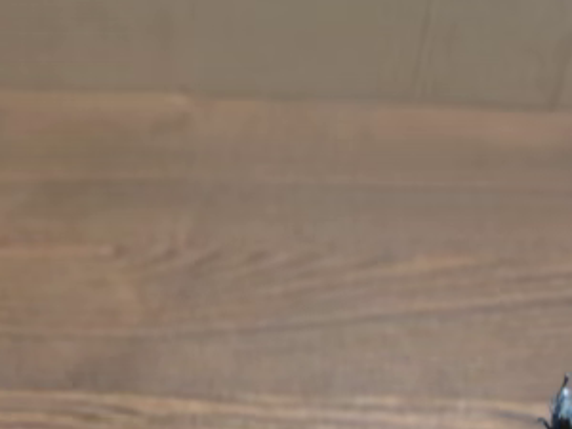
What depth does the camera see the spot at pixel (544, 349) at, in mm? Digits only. 356
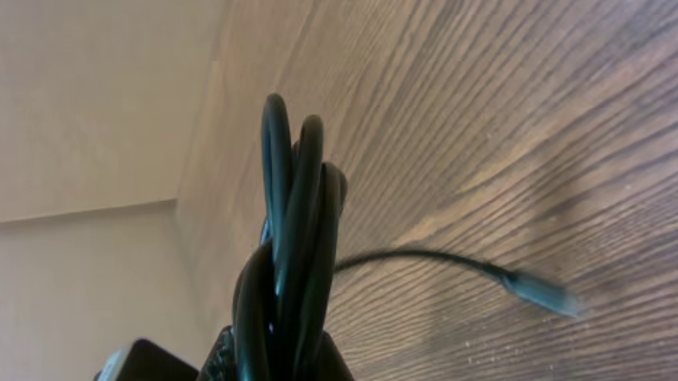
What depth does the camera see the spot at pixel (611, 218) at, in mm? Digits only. 227
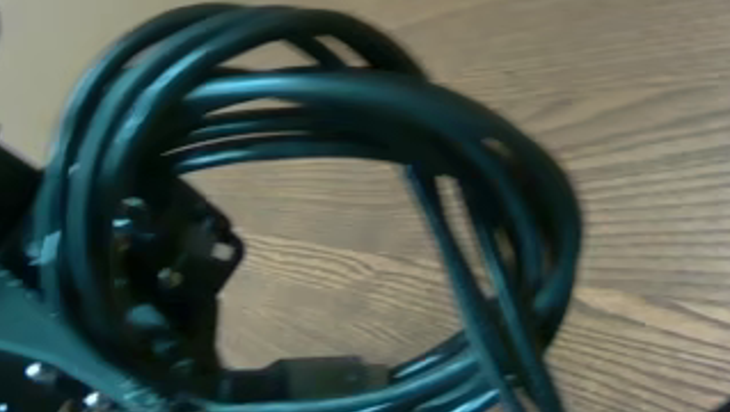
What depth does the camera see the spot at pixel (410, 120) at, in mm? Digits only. 137
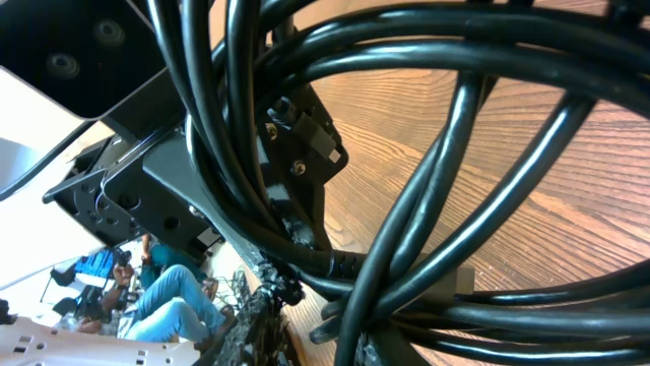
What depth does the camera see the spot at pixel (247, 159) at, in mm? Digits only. 81
